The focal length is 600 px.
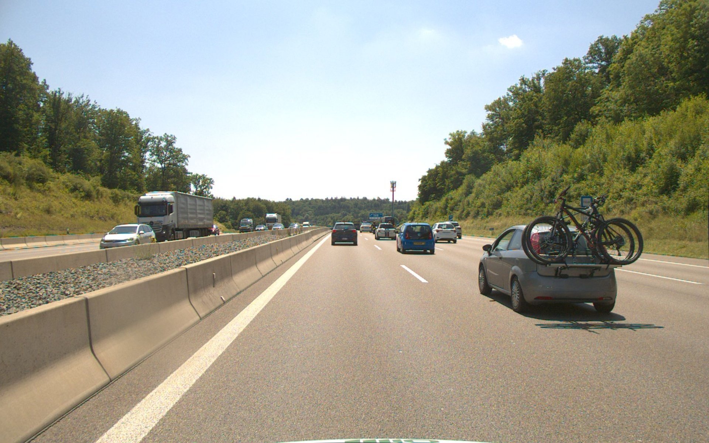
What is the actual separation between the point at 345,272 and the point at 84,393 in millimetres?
12724

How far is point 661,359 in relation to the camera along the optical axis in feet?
21.9

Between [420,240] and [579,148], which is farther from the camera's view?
[579,148]

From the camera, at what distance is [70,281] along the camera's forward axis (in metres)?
8.83

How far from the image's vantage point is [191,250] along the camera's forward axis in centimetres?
1764

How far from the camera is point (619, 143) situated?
52.6 meters

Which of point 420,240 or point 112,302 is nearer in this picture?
point 112,302

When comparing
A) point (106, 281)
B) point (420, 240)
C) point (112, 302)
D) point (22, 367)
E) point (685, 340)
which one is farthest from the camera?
point (420, 240)

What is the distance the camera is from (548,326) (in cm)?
879

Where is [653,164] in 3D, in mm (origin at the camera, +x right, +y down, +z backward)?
(22757, -3978, -46242)

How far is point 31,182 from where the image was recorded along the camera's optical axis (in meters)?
71.6

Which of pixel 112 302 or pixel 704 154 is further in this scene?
pixel 704 154

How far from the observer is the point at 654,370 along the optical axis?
244 inches

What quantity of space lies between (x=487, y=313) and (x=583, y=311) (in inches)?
68.7

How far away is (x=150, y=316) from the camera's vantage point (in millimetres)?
7177

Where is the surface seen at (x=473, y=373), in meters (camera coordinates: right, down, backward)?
(1.15, 1.50, -6.04)

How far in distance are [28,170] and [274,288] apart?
70.2 meters

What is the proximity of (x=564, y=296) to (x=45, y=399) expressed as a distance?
6789mm

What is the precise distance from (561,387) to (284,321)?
179 inches

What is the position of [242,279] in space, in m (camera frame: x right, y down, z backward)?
(-2.62, 1.30, -13.27)

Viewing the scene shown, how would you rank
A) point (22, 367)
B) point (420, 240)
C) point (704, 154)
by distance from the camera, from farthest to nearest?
point (704, 154), point (420, 240), point (22, 367)

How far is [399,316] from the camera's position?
31.4 ft

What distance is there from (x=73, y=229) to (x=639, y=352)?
69783 mm
